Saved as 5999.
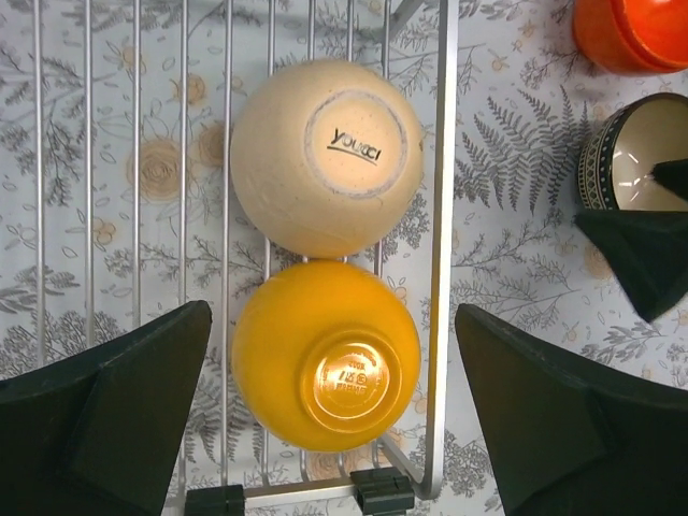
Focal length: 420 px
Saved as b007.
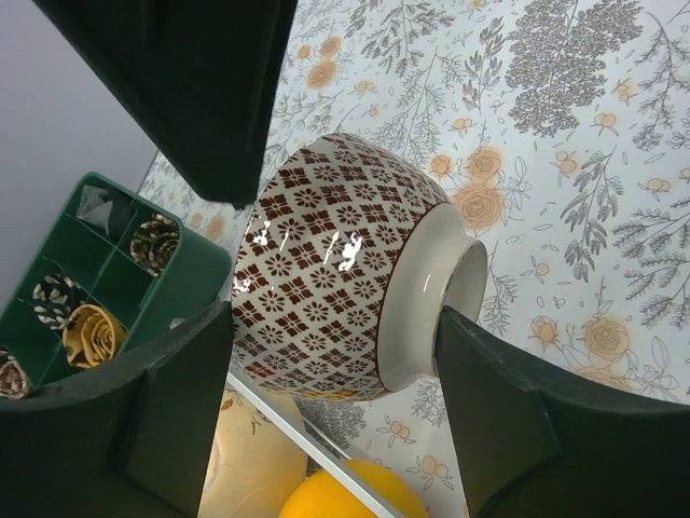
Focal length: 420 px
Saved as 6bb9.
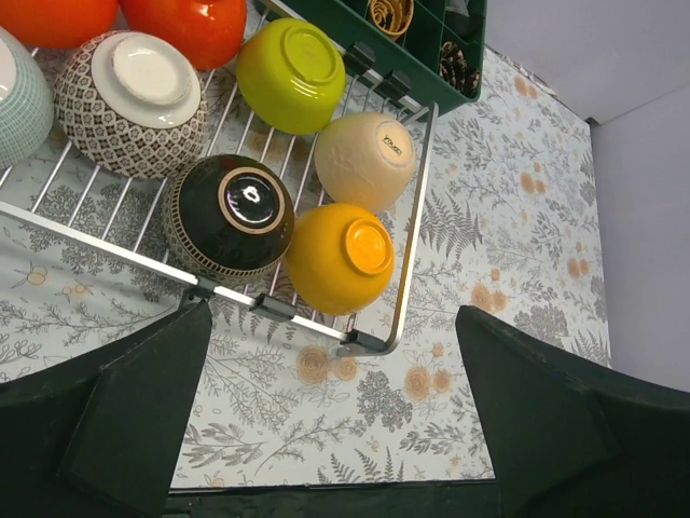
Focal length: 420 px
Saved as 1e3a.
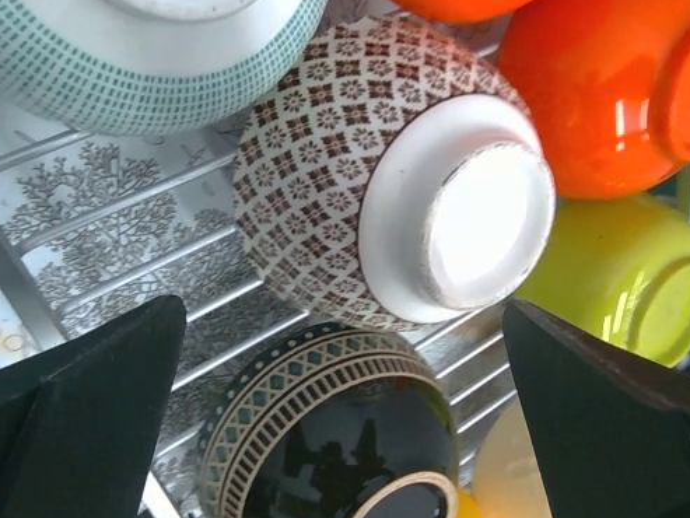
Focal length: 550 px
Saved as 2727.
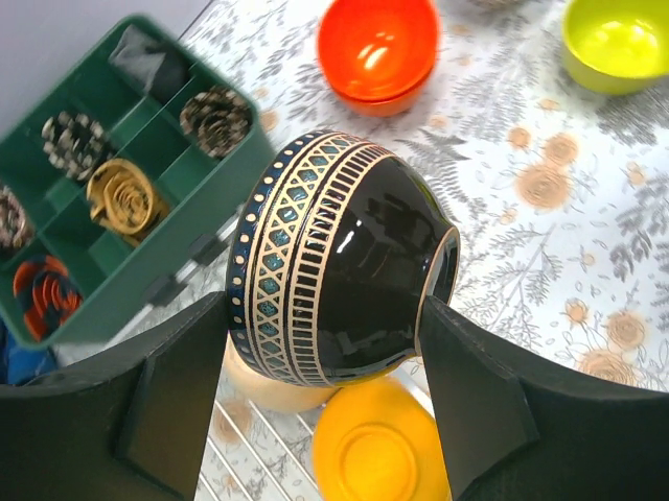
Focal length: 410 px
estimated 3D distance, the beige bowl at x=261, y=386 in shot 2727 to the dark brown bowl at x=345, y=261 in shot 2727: 187 mm
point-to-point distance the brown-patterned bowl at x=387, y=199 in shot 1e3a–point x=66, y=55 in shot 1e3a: 83 mm
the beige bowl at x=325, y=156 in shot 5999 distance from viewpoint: 187 mm
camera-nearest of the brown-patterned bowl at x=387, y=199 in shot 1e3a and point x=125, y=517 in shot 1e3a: point x=125, y=517 in shot 1e3a
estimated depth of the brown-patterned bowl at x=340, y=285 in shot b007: 130 mm
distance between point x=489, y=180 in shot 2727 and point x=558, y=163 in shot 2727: 64 mm
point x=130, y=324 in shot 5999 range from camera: 267 mm
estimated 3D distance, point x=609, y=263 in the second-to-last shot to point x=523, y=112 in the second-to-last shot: 108 mm
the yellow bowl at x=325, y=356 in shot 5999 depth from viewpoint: 196 mm
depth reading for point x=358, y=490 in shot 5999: 232 mm
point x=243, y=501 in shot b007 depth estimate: 283 mm
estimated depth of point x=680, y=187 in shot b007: 299 mm
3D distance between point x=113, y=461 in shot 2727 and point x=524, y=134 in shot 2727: 428 mm
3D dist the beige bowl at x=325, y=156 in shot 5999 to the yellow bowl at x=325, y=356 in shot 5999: 91 mm
